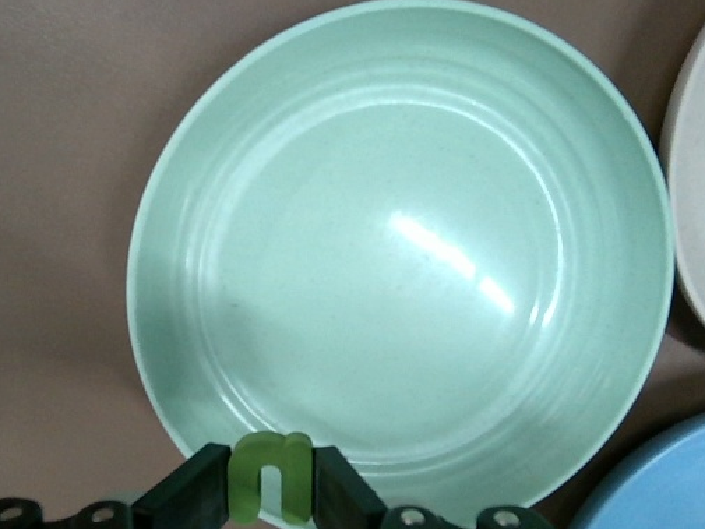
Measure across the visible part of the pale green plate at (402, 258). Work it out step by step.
Real span ≈ 19.5 cm
Opposite edges: (150, 182), (665, 314)
Span in the image = √((665 − 150)² + (314 − 182)²) = 532 px
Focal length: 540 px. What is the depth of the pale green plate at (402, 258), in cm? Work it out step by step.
Distance = focal length × real span ÷ span in the image = 540 × 19.5 ÷ 532 = 19.8 cm
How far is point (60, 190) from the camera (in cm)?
19.8
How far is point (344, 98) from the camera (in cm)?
19.3
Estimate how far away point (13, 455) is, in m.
0.21
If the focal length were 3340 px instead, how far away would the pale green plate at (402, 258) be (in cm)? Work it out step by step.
Distance = focal length × real span ÷ span in the image = 3340 × 19.5 ÷ 532 = 122.4 cm
